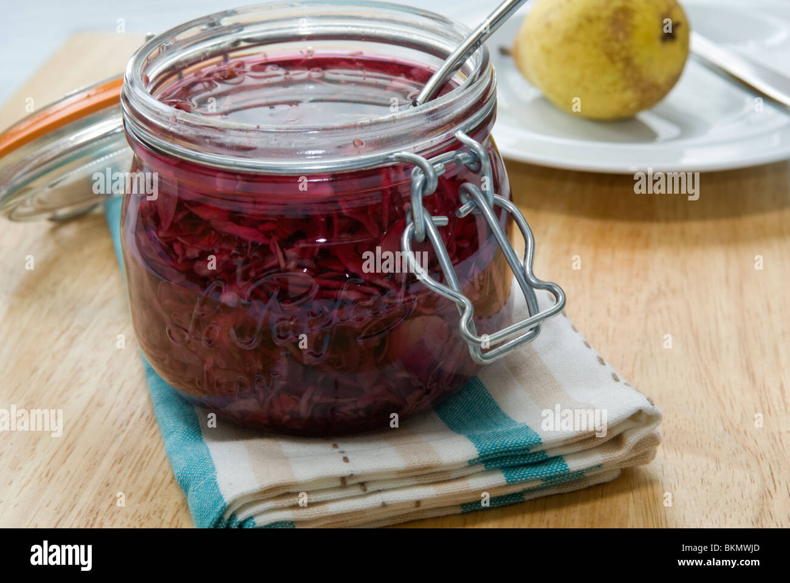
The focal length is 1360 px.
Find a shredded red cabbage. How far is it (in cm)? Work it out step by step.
Pixel: (302, 292)
Endpoints: (128, 270), (507, 314)
Size in the image = sqrt((507 - 128)^2 + (314 - 270)^2) = 382 px
Actual size: about 10.5 cm
Depth = focal length * actual size / size in the image = 1360 * 10.5 / 382 = 37.4 cm
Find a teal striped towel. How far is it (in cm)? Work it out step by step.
Pixel: (429, 451)
Endpoints: (177, 475), (659, 415)
Size in the image = sqrt((659 - 177)^2 + (475 - 415)^2) = 486 px
Actual size: about 14.0 cm
Depth = focal length * actual size / size in the image = 1360 * 14.0 / 486 = 39.2 cm
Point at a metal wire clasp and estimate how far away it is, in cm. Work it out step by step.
Pixel: (445, 264)
Endpoints: (434, 158), (516, 346)
Size in the image = sqrt((516 - 434)^2 + (346 - 158)^2) = 205 px
Actual size: about 5.5 cm
Depth = focal length * actual size / size in the image = 1360 * 5.5 / 205 = 36.5 cm
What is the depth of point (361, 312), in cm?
36.9
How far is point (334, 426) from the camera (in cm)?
39.4
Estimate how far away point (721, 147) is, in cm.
53.4
